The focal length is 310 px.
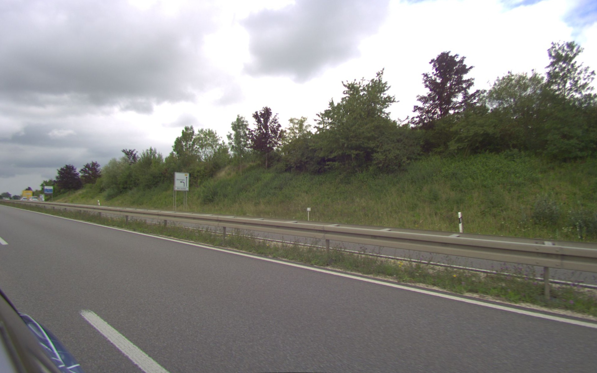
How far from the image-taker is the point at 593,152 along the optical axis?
1813 centimetres

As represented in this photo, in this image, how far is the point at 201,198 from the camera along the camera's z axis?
3455cm

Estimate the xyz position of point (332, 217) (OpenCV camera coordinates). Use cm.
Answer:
(282, 228, 2247)

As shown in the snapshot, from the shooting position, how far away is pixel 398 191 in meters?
22.2

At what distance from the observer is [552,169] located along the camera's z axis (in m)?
18.6

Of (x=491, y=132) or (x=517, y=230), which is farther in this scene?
(x=491, y=132)

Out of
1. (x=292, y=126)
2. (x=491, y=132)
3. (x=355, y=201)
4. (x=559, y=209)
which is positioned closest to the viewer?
(x=559, y=209)

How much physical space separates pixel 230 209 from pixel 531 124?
25.7 metres

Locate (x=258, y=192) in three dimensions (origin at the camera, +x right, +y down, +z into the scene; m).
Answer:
(-3.63, 0.75, 31.99)

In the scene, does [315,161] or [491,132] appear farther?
[315,161]

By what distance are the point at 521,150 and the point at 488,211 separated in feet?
25.8

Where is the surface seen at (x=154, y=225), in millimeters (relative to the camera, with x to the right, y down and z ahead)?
(-6722, 1868, 14951)

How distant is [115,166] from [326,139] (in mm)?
49899

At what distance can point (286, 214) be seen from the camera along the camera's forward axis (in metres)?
25.9

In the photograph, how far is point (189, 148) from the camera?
148 ft

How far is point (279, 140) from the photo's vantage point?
37.2m

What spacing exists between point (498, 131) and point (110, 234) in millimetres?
22892

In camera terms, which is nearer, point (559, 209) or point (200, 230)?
point (200, 230)

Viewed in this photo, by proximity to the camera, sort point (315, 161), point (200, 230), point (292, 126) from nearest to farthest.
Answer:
point (200, 230)
point (315, 161)
point (292, 126)

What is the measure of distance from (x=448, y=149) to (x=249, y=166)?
2473 cm

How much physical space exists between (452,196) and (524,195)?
11.9 feet

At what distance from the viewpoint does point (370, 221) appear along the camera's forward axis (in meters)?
20.4

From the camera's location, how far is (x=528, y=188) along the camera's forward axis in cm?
1726
